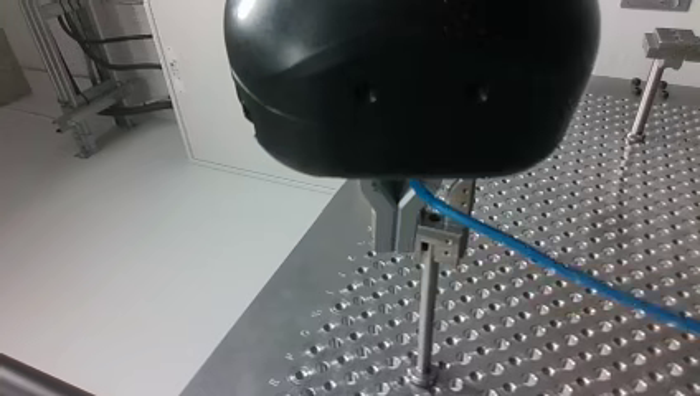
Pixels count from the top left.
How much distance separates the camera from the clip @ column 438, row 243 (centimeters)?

Approx. 23.4 cm

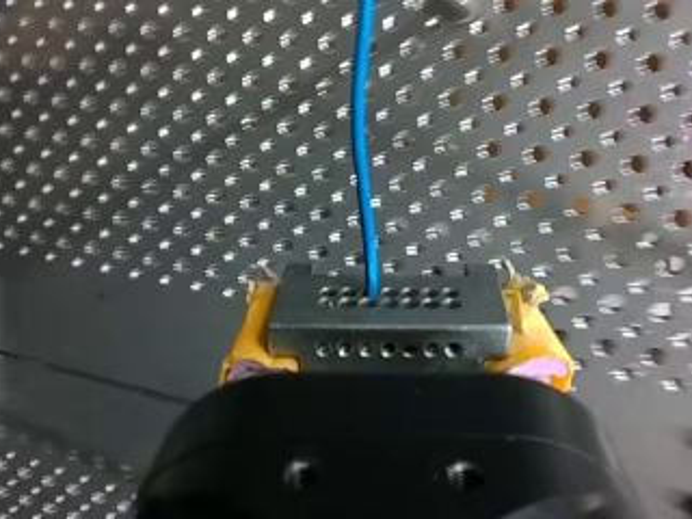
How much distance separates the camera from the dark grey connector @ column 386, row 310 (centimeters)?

Approx. 12.0 cm

